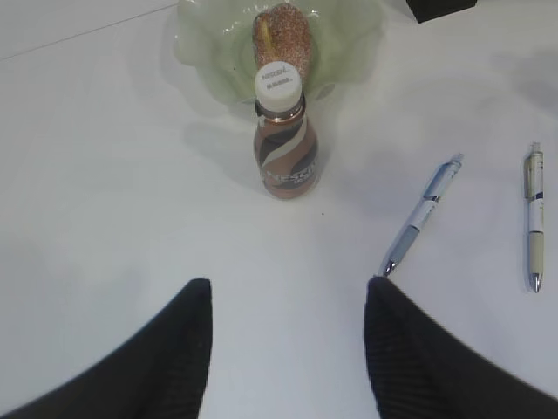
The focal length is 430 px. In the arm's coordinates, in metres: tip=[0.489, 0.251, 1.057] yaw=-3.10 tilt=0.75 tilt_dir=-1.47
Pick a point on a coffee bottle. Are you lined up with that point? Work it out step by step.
Coffee bottle: at (287, 157)
Where the gripper would land, going straight down: (301, 348)
Offset right in the image ≈ -0.009 m
Offset up in the image ≈ 0.144 m
Image right, in the arm's axes = (cos(yaw), sin(yaw)) = (cos(-3.10), sin(-3.10)) = (-0.999, -0.042)
Image up, in the arm's axes = (-sin(yaw), cos(yaw)) = (0.042, -0.999)
Move = offset right × image right + offset up × image up = -0.009 × (-0.999, -0.042) + 0.144 × (0.042, -0.999) = (0.015, -0.143) m
New position = tip + move = (0.489, 0.251) + (0.015, -0.143) = (0.504, 0.108) m
Distance to move = √(0.015² + (-0.143)²) = 0.144 m
Lined up (within 0.02 m)? 0.144 ≥ 0.02, so no
